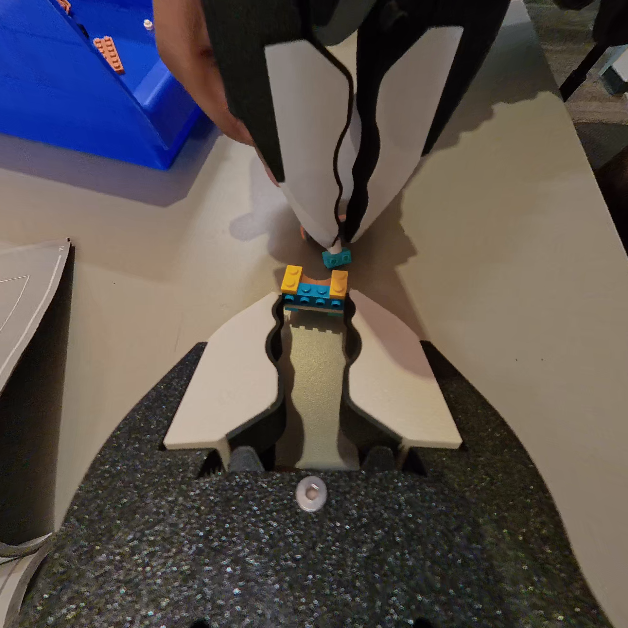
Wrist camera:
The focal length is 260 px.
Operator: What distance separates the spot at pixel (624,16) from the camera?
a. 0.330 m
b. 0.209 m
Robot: b. 0.209 m
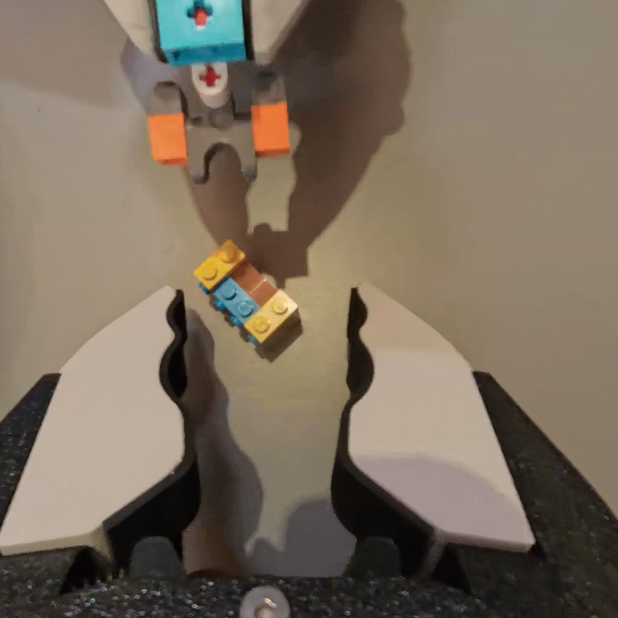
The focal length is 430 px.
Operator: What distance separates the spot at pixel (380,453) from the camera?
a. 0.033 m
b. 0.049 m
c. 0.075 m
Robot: c. 0.075 m
